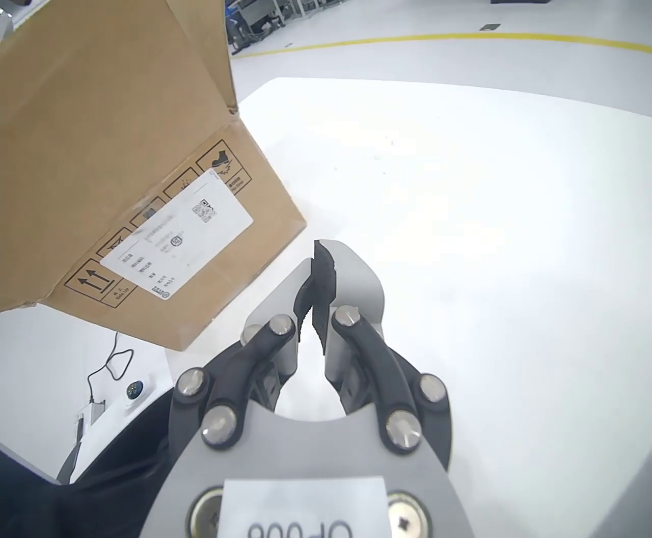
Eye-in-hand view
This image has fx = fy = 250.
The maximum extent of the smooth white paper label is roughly 13.1 cm.
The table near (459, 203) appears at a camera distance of 26.4 cm.
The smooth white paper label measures 7.6 cm across.
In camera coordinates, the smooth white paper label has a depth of 24.6 cm.
